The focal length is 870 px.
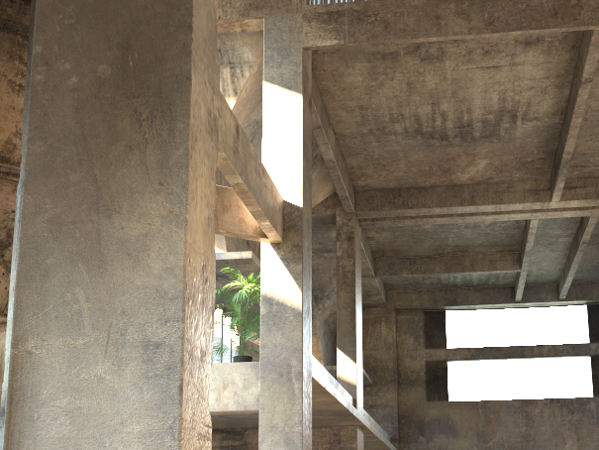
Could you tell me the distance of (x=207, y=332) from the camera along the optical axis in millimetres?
5734

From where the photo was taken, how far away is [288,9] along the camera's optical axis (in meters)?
14.0

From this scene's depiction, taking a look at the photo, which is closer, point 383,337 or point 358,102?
point 358,102

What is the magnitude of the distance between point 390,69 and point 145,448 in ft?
37.3

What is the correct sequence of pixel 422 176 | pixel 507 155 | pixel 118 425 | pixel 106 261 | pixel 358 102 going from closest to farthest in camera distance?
1. pixel 118 425
2. pixel 106 261
3. pixel 358 102
4. pixel 507 155
5. pixel 422 176

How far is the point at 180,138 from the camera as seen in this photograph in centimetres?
570

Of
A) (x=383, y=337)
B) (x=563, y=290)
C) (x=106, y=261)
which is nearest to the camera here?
(x=106, y=261)

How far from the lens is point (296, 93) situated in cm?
1347

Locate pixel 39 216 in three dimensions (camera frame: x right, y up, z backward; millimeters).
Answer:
(-1634, 39, -5708)

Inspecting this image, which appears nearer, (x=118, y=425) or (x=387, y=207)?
(x=118, y=425)

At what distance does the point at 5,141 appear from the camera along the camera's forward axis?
829 centimetres

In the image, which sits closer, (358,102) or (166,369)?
(166,369)

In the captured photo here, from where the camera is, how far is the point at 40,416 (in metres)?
5.27

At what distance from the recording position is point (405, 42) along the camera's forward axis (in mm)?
13491

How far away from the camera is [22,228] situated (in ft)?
18.7

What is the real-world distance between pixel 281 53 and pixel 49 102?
810 cm

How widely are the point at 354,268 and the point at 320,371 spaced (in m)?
5.37

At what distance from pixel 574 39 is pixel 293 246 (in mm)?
5900

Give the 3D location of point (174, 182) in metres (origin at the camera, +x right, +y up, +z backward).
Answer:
(-0.77, 0.25, -5.61)

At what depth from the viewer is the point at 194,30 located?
5966mm

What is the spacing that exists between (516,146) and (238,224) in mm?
8076

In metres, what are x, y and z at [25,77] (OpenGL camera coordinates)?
(-2.44, 1.29, -8.28)

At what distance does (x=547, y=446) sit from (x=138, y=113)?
24068 mm
